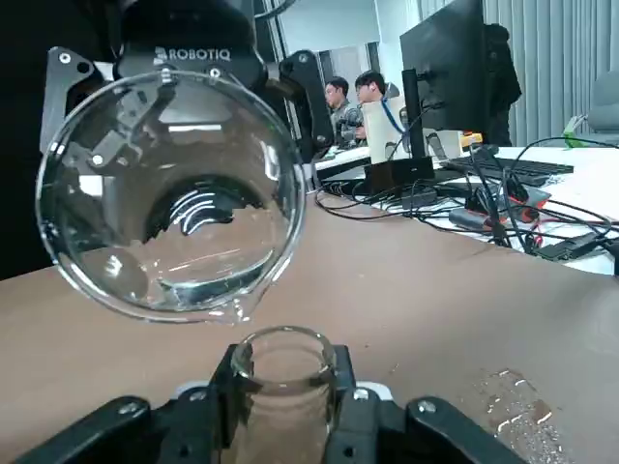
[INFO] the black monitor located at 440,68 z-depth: 104.3 centimeters
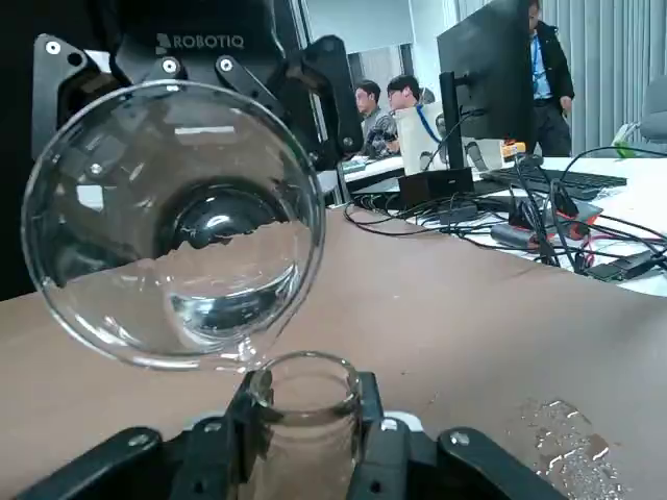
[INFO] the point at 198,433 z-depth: 10.5 centimeters
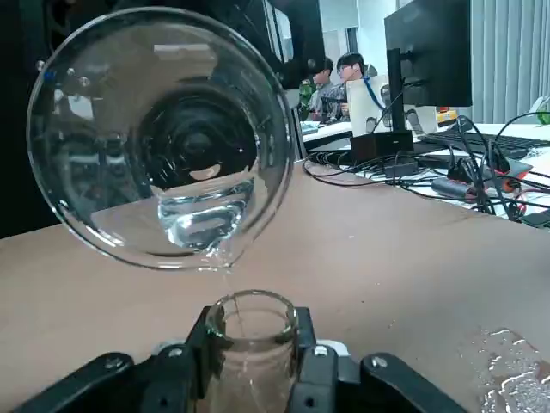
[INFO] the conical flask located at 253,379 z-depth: 12.5 centimeters
